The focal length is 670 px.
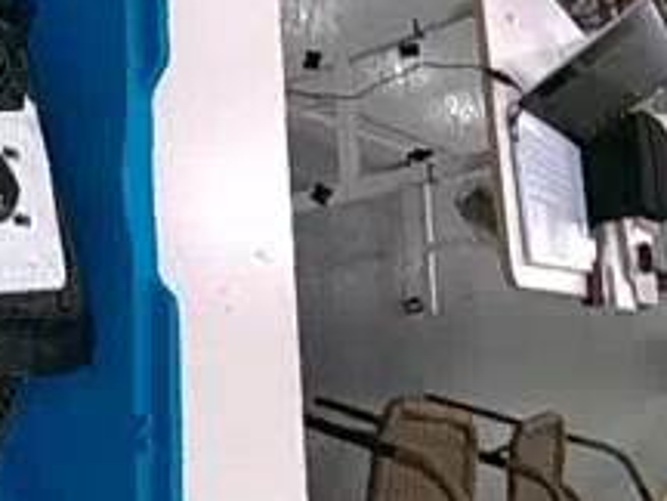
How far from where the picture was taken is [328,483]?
70.63 inches

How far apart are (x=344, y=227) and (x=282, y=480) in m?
1.598

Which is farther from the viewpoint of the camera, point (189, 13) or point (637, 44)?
point (637, 44)

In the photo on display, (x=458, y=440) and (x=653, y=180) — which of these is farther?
(x=458, y=440)

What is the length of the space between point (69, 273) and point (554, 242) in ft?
3.310

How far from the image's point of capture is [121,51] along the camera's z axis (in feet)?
0.792

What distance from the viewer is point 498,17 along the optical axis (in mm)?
1076

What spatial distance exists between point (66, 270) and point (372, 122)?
2036 mm

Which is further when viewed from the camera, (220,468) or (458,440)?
(458,440)

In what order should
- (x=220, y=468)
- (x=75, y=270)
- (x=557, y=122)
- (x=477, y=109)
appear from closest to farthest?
(x=75, y=270) < (x=220, y=468) < (x=557, y=122) < (x=477, y=109)

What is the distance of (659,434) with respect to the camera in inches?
226.67

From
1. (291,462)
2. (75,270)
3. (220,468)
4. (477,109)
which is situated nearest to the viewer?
(75,270)

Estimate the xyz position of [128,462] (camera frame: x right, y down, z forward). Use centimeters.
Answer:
(-7.1, 7.3, 22.5)

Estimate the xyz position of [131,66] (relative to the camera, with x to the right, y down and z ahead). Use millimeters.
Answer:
(-75, -68, 240)

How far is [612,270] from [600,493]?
3400mm

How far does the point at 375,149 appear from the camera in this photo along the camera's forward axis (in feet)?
7.253

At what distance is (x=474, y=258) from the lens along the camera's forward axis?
2815 mm

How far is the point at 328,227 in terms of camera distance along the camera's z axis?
1.908m

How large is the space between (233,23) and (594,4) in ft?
16.878

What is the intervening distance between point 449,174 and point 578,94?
233 mm

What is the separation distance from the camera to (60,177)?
0.815 ft

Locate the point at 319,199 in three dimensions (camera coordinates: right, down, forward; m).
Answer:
(-0.030, -0.096, 1.264)

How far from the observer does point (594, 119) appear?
124.2cm
